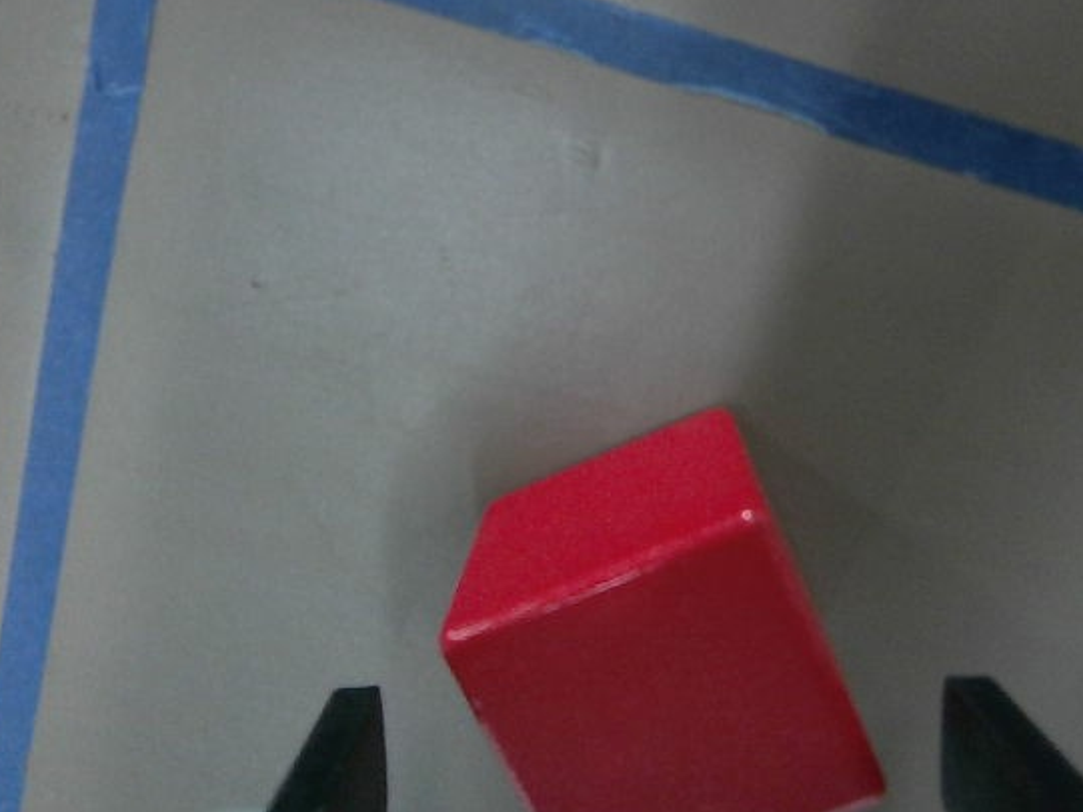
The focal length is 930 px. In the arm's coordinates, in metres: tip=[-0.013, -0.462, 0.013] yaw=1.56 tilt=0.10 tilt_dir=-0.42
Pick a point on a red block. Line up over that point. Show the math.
Red block: pixel (639, 653)
Spot straight below the gripper: (655, 704)
Error right in the image: about -0.003 m
Error up in the image: about 0.026 m
Image right, in the arm's axes = (cos(yaw), sin(yaw)) = (cos(1.56), sin(1.56)) = (0.011, 1.000)
Image up, in the arm's axes = (-sin(yaw), cos(yaw)) = (-1.000, 0.011)
Move = error right * image right + error up * image up = -0.003 * (0.011, 1.000) + 0.026 * (-1.000, 0.011) = (-0.026, -0.003) m
New position = tip + move = (-0.013, -0.462) + (-0.026, -0.003) = (-0.039, -0.465) m
Length of the move = sqrt((-0.026)^2 + (-0.003)^2) = 0.026 m
Lined up before moving (within 0.02 m)? 0.026 >= 0.02, so no
